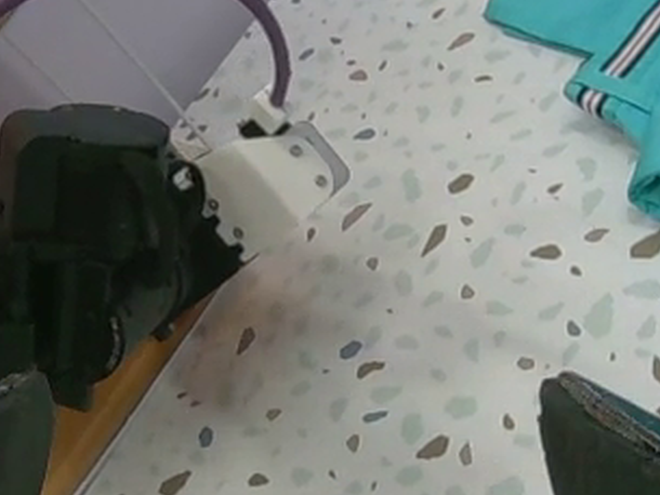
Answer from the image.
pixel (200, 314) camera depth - 631 millimetres.
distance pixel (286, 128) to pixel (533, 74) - 230 millimetres.
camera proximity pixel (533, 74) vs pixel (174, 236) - Pixel (174, 236).
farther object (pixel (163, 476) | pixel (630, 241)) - Pixel (163, 476).
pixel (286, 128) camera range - 446 millimetres.
